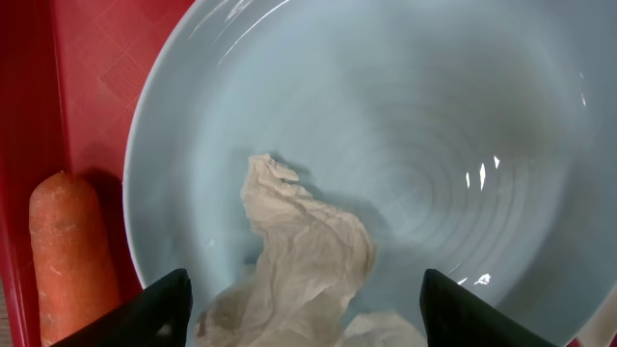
Input: In the camera view, which horizontal direction from the round plate at (431, 105) is the gripper in? Answer in JSON.
Output: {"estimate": "left"}
Input: To reach the orange carrot at (73, 266), which way would the round plate at (431, 105) need to slide across the image, right or left? Answer in JSON.
Output: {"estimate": "left"}
Input: In the image, should the orange carrot at (73, 266) move up or down to reach the round plate at (431, 105)? Answer in JSON.
Output: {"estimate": "up"}
